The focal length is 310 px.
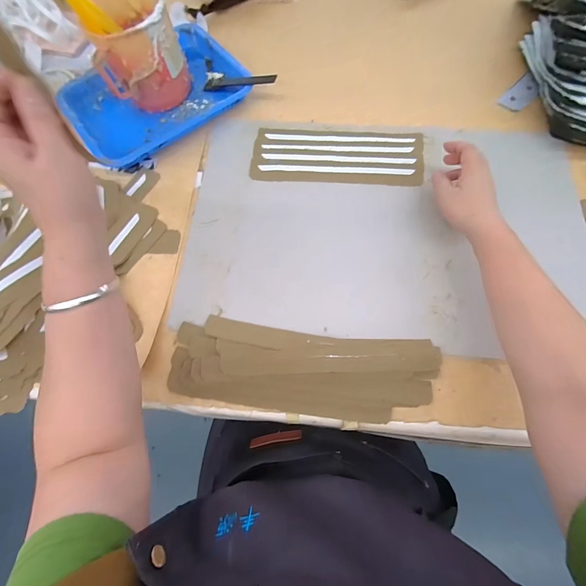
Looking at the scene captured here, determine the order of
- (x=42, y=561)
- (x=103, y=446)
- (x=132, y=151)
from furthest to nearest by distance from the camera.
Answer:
(x=132, y=151) > (x=103, y=446) > (x=42, y=561)

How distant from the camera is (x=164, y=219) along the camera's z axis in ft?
1.490

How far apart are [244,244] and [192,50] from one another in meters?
0.408

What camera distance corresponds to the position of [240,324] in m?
0.393

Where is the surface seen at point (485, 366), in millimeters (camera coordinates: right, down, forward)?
(231, 88, 368)

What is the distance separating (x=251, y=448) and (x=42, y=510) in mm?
219

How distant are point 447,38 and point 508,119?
8.62 inches

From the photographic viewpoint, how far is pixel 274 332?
15.22 inches

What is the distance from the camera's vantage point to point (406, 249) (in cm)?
41.9

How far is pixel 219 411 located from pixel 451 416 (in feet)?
0.874

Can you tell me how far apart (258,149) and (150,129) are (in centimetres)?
19.0

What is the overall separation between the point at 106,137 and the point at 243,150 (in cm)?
22.4

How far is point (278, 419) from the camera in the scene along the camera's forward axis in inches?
13.95

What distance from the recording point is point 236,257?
0.430 m

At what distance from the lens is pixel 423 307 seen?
394 mm

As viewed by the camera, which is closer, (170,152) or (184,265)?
(184,265)

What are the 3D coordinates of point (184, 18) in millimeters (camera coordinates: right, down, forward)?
(-199, -504, 564)

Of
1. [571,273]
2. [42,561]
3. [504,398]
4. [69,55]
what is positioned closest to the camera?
[42,561]

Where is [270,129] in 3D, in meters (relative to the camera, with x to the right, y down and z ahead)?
(-0.036, -0.266, 0.500)

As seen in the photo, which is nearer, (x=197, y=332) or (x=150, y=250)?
(x=197, y=332)

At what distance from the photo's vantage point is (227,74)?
52.1 cm

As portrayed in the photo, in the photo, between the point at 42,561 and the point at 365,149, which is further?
the point at 365,149

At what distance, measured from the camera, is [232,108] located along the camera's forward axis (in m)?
0.517
